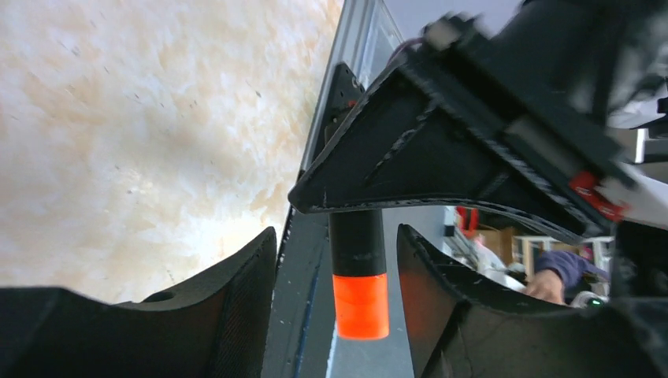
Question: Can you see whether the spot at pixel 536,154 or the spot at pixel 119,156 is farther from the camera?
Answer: spot at pixel 119,156

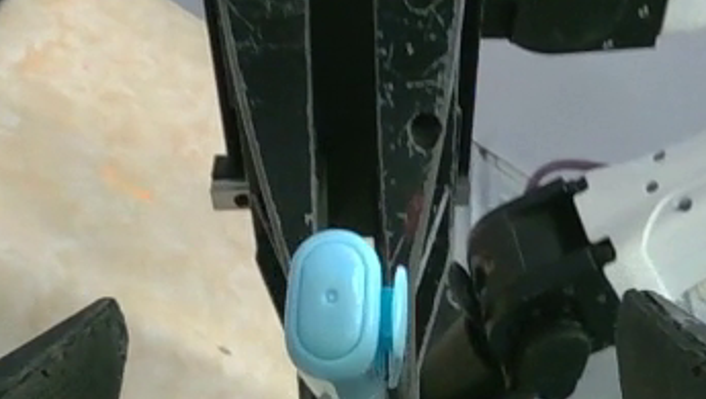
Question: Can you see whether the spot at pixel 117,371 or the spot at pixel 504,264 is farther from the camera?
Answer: spot at pixel 504,264

